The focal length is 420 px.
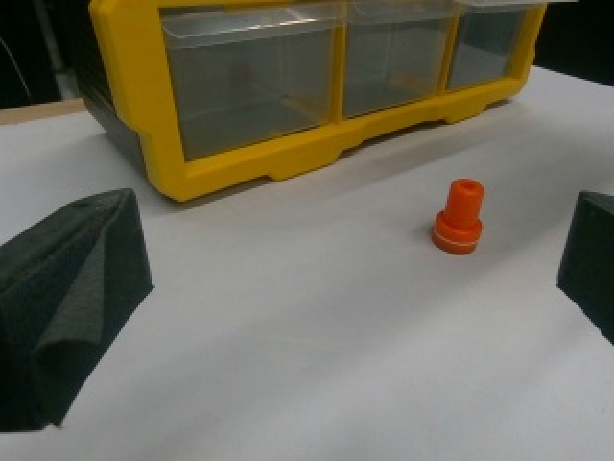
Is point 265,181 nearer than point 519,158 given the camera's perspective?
Yes

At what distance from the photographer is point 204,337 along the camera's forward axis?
7.11 inches

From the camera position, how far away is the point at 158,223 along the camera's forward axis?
0.25 m

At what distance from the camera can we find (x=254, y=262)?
0.22m

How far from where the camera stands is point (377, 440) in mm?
144

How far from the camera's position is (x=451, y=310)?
0.19 meters

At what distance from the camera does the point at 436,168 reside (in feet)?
1.03

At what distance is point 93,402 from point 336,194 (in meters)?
0.18

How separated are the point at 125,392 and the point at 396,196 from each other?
0.634 feet

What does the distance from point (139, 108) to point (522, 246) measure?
0.22 metres

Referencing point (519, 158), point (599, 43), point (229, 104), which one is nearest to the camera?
point (229, 104)

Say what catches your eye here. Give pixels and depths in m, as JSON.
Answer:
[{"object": "orange plug", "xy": [457, 219], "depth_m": 0.222}]

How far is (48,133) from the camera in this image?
1.127 feet

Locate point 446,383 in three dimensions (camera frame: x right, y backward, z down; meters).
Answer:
(0.056, -0.162, 0.061)

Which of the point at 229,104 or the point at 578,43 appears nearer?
the point at 229,104

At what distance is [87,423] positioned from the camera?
149 mm

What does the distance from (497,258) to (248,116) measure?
170mm

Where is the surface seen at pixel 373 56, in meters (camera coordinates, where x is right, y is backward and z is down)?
(0.048, -0.297, -0.125)
